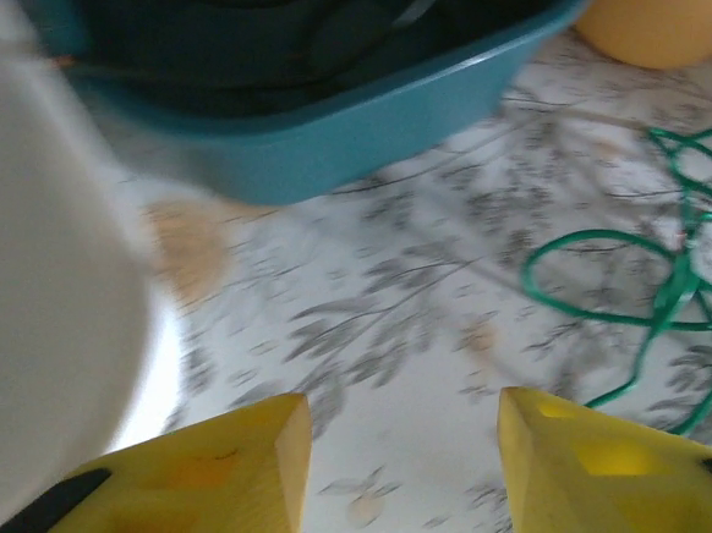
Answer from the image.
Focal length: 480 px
how far from the teal bin at (169, 56) are the gripper tips right now
I need it in m. Tell me briefly. -> Measured at the fingertips, my distance to the teal bin at (169, 56) is 0.170 metres.
